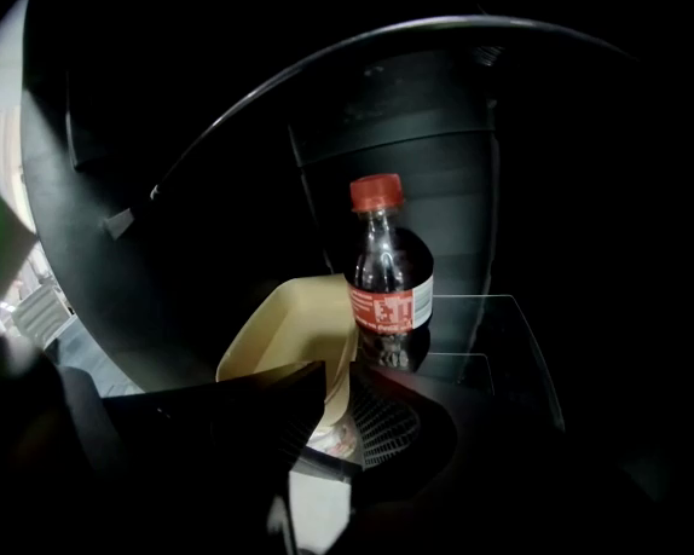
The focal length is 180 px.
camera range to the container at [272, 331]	210 mm.
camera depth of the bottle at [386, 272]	106 mm.
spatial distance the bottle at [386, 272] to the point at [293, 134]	280 mm.
